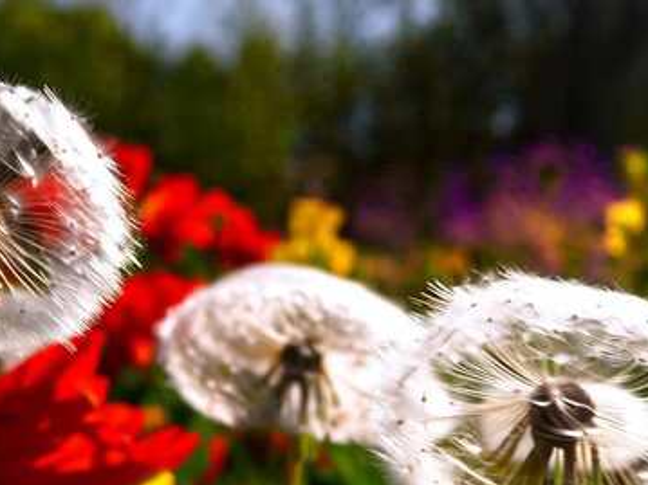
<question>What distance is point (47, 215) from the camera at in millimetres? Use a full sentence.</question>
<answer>Along the camera's viewing axis, point (47, 215) is 308mm out.</answer>
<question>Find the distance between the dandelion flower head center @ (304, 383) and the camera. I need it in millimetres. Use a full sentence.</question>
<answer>Measured from the camera, the dandelion flower head center @ (304, 383) is 369mm away.</answer>
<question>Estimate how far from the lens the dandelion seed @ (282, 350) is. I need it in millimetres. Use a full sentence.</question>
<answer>From where the picture was taken, the dandelion seed @ (282, 350) is about 372mm away.</answer>
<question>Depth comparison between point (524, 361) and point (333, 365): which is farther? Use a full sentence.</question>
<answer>Checking point (524, 361) against point (333, 365), the farther from the camera turns out to be point (333, 365).</answer>
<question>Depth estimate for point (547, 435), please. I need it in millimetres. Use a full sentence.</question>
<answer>The estimated depth of point (547, 435) from the camera is 314mm.</answer>
